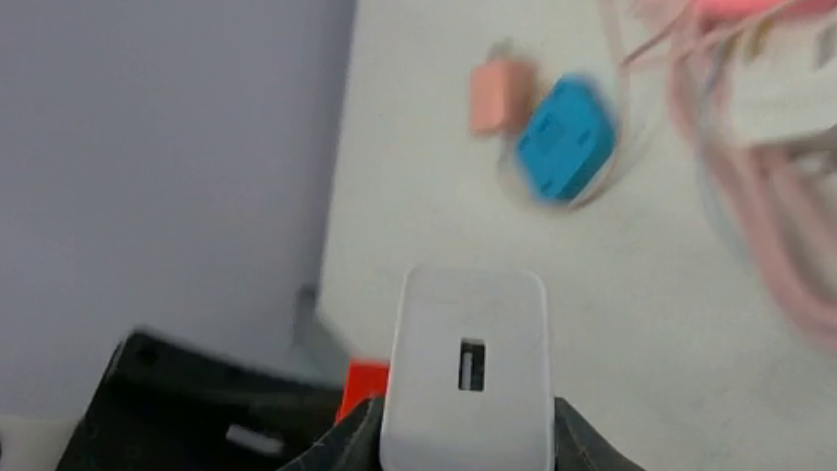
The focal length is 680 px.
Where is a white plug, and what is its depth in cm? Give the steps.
Location: (468, 415)
Edge pixels: (382, 429), (552, 429)
Size in pixels = 552 - 382 = 170 px
Actual size ≈ 3.0 cm
Depth = focal length * actual size / size in pixels = 680 * 3.0 / 170 = 12.0 cm
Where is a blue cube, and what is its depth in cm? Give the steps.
Location: (567, 141)
Edge pixels: (529, 186), (600, 100)
Size in pixels = sqrt((600 - 529)^2 + (186 - 100)^2) = 112 px
Actual size ≈ 6.6 cm
Depth = focal length * actual size / size in pixels = 680 * 6.6 / 112 = 40.1 cm
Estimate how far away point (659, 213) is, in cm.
35.6
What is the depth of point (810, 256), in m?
0.291
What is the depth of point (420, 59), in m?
0.537
